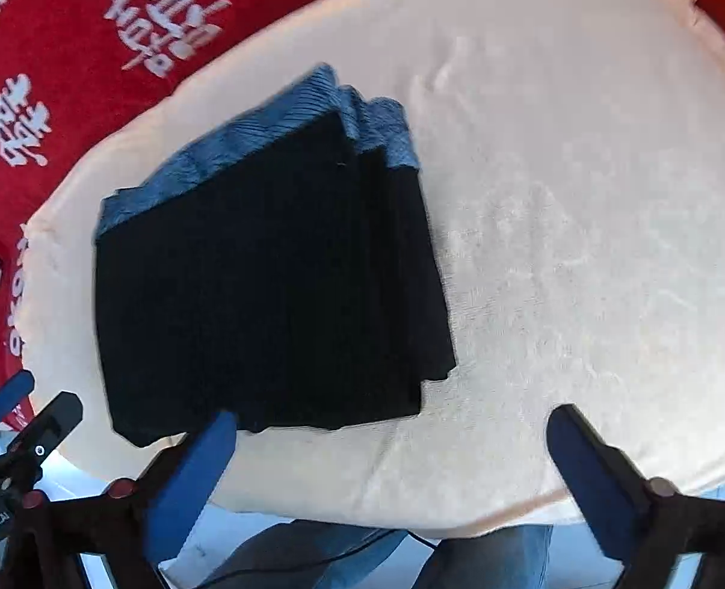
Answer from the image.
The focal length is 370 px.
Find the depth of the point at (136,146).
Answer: Approx. 0.383 m.
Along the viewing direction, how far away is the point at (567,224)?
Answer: Approx. 0.192 m.
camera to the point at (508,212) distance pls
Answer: Approx. 0.206 m.
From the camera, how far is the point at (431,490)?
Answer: Approx. 0.213 m.
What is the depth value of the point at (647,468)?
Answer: Approx. 0.159 m.
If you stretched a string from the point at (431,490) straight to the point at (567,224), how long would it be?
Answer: Approx. 0.188 m.
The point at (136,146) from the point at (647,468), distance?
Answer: Approx. 0.600 m.
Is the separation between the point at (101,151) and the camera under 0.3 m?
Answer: No.
